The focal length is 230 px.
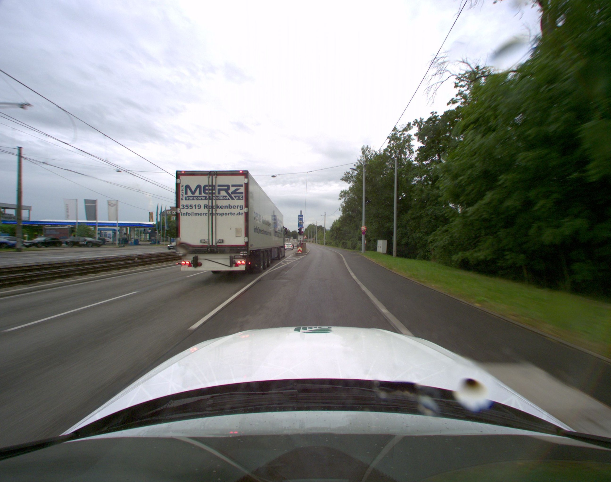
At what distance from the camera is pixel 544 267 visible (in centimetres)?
985

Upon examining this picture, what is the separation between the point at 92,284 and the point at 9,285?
2201mm

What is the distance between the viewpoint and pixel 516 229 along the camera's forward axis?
345 inches

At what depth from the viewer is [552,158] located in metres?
6.16

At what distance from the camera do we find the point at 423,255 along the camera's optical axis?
25263 mm

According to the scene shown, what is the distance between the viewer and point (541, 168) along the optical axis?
21.3 ft

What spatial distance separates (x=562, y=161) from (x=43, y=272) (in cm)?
2147

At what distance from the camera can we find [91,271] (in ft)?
38.9

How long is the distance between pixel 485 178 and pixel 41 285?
1671 cm

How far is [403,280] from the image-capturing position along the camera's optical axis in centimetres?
843

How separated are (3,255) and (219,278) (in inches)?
1177

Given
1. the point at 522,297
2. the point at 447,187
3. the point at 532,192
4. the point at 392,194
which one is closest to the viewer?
the point at 522,297

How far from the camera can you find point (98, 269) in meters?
12.3

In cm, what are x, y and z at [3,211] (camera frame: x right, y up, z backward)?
(-5531, 497, -4134)

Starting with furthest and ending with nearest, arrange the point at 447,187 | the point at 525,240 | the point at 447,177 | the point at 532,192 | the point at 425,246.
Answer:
the point at 425,246, the point at 447,187, the point at 447,177, the point at 525,240, the point at 532,192

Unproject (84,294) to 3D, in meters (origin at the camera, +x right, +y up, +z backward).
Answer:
(-6.84, -1.65, -6.93)

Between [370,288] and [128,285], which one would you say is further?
[128,285]

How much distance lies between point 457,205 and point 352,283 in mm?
6667

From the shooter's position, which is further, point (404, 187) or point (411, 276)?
point (404, 187)

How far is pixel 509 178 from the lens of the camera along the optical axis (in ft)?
23.0

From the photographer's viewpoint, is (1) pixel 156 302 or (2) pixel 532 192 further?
(2) pixel 532 192

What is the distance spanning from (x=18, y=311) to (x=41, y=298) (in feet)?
5.11

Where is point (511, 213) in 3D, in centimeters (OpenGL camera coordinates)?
(665, 85, -753)
